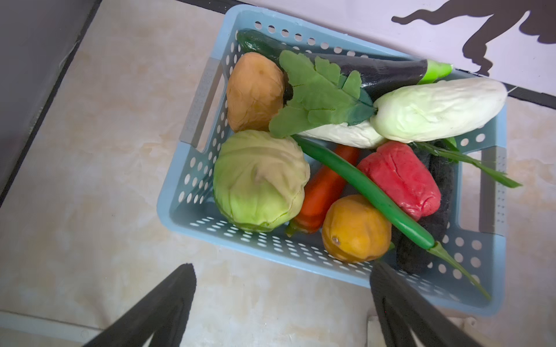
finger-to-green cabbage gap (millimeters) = 75
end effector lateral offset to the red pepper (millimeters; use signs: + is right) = 112
